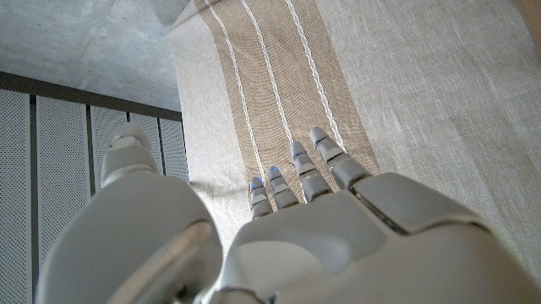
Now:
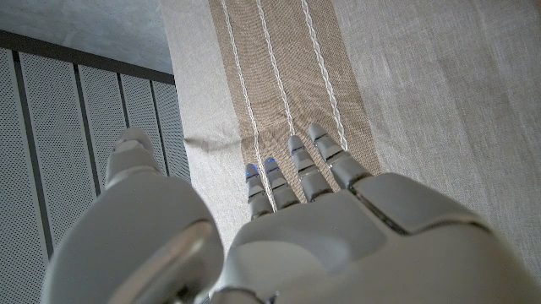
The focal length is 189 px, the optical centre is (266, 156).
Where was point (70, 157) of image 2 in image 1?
[71, 196]
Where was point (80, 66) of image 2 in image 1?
[92, 107]
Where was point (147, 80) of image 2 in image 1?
[155, 118]
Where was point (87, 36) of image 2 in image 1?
[102, 80]
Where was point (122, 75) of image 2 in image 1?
[132, 114]
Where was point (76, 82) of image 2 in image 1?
[86, 120]
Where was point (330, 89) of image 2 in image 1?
[340, 141]
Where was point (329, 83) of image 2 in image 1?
[338, 134]
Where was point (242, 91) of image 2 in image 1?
[249, 138]
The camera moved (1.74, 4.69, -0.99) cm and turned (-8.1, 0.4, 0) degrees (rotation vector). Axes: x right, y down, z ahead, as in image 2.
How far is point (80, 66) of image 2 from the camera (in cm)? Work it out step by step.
Match in image 1: (92, 107)
Lens distortion: small, but non-square pixels can throw off triangulation
Estimated depth ≈ 105.1 cm
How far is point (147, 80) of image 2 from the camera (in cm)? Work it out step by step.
Match in image 1: (155, 118)
Lens distortion: small, but non-square pixels can throw off triangulation
Estimated depth ≈ 134.2 cm
